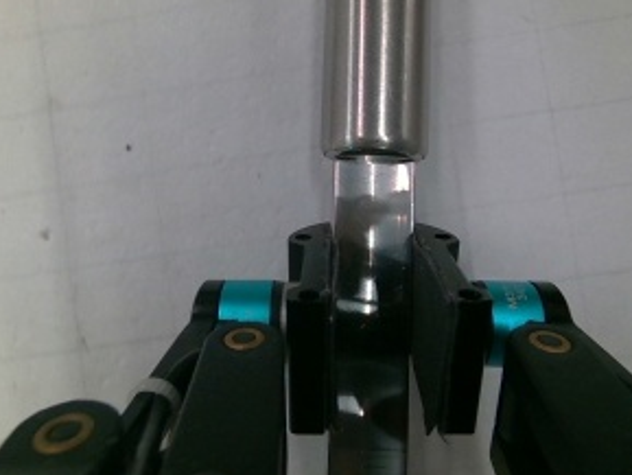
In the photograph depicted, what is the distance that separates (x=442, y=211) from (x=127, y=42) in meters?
0.087

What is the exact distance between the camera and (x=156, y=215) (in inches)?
4.53

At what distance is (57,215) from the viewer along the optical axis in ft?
0.382

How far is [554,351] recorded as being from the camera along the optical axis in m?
0.067

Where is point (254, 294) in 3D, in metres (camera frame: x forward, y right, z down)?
(0.078, -0.010, 0.009)

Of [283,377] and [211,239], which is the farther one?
[211,239]

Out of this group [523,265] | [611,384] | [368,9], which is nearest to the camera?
[611,384]

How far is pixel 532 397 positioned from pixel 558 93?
0.080 metres

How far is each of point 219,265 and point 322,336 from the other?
1.97 inches

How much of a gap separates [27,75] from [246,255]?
0.070 meters

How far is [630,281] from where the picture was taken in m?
0.108

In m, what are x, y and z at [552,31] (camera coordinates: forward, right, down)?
(0.111, 0.056, -0.049)

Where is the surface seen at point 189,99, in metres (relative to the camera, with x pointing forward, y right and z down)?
(0.115, -0.031, -0.033)

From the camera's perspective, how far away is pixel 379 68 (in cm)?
8.1

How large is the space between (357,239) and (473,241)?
0.127 feet

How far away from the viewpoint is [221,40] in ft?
0.378

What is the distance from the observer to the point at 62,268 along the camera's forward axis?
11.6 centimetres

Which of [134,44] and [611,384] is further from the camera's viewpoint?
[134,44]

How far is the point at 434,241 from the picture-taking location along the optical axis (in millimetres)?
86

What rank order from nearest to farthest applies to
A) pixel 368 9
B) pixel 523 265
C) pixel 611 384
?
1. pixel 611 384
2. pixel 368 9
3. pixel 523 265

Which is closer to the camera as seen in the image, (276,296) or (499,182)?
(276,296)

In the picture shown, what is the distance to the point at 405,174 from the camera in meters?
0.086

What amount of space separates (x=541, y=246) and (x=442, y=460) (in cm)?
5.4
